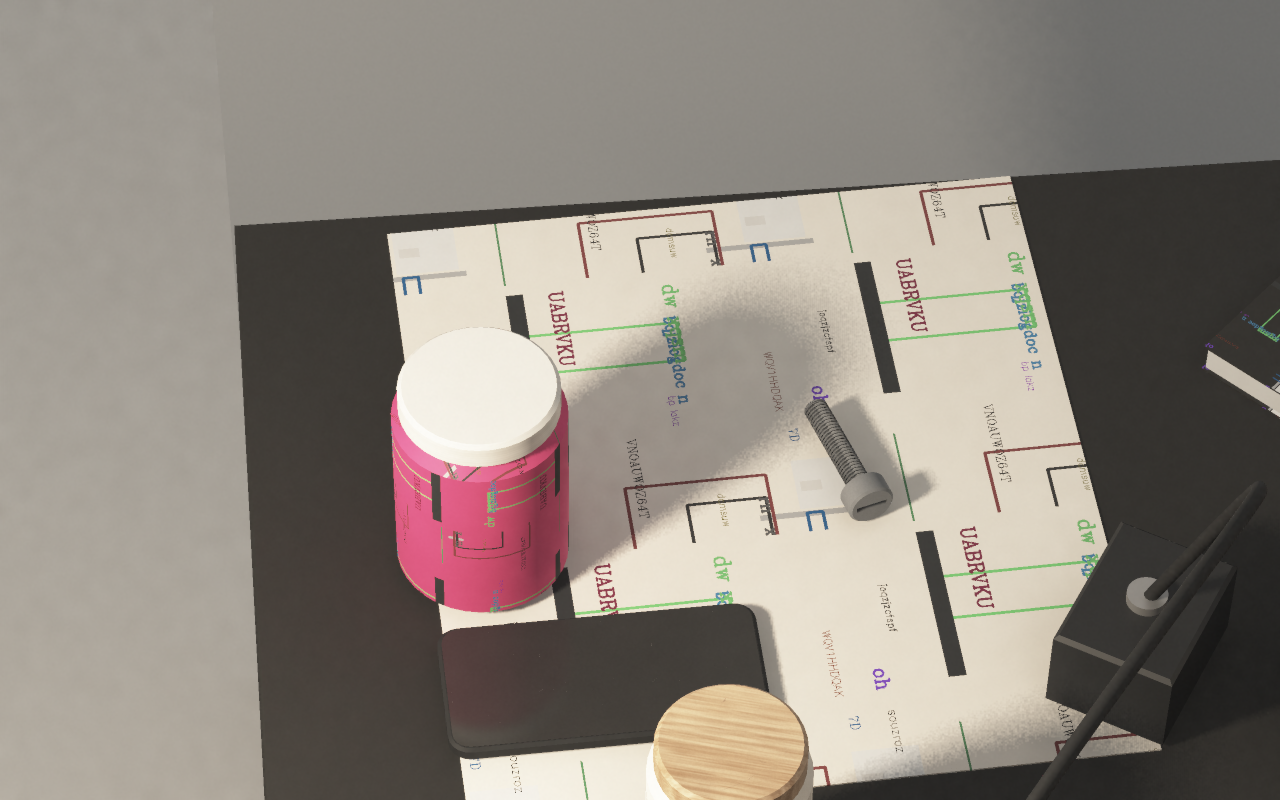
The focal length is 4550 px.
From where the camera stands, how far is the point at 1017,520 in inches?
84.96

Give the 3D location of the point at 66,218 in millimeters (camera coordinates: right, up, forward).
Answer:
(-437, 138, 3464)

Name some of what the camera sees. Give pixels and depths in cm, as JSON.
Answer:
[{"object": "jar", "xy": [481, 469], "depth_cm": 203.9}, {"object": "bolt", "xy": [860, 484], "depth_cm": 214.2}]

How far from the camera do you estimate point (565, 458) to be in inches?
81.66

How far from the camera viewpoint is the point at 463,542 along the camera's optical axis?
81.59 inches

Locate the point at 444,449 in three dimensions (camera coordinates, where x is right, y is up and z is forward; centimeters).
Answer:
(-8.7, -2.2, 203.2)

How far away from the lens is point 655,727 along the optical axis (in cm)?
206.5

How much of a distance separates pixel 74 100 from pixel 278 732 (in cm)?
154.8

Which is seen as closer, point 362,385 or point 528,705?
point 528,705

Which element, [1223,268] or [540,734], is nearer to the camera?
[540,734]

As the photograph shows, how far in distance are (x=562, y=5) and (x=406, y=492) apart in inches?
26.70

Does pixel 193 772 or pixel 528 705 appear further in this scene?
pixel 193 772

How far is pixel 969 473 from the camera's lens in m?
2.177

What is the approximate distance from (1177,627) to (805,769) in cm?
22.8

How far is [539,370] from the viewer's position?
2057 millimetres

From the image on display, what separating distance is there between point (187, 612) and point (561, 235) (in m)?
1.007

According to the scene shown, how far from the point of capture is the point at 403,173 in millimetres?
2784

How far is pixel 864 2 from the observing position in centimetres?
271.1
